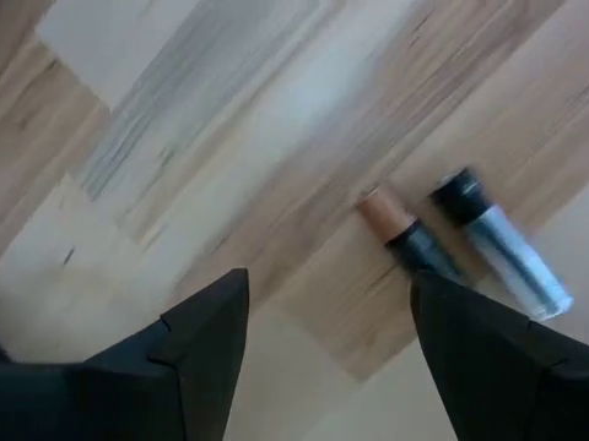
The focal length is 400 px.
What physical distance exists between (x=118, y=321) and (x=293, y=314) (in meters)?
0.07

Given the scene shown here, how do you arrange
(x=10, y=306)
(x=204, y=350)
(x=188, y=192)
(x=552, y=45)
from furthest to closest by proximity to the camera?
(x=10, y=306) → (x=188, y=192) → (x=552, y=45) → (x=204, y=350)

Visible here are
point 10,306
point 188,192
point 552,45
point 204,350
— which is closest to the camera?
point 204,350

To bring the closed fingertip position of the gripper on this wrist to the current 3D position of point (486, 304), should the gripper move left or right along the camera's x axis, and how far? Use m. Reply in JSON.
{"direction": "right", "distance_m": 0.031}

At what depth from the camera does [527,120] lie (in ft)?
0.38

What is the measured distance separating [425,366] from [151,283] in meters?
0.10

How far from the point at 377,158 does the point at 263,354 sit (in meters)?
0.08

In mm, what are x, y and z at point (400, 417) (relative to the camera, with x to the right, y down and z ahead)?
(37, 68, 136)

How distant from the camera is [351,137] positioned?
0.416ft

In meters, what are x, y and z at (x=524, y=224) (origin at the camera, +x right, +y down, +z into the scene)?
(0.070, 0.001, 0.120)

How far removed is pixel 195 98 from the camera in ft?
0.44

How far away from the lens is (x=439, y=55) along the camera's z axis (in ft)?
0.39

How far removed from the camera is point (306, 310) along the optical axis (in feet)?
0.45

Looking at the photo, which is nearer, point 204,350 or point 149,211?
point 204,350

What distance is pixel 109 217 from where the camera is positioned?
0.15 metres

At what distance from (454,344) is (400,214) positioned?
51mm

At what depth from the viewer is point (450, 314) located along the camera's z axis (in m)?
0.08

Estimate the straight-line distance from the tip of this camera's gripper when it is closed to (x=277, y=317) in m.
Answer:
0.04

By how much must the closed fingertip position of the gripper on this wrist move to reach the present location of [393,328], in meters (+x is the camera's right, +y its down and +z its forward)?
(0.023, 0.016, 0.023)

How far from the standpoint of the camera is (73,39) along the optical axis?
0.465 feet

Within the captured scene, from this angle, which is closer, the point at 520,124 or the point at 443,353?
the point at 443,353

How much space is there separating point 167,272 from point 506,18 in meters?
0.14

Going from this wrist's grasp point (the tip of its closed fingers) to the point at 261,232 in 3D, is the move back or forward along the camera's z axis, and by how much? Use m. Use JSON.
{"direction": "forward", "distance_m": 0.028}

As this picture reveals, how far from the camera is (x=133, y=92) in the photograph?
0.14 m

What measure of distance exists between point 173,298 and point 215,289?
0.06 m

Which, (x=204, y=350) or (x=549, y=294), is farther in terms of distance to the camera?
(x=549, y=294)

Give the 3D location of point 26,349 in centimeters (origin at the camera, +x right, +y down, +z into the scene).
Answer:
(-11.3, 5.5, 16.5)
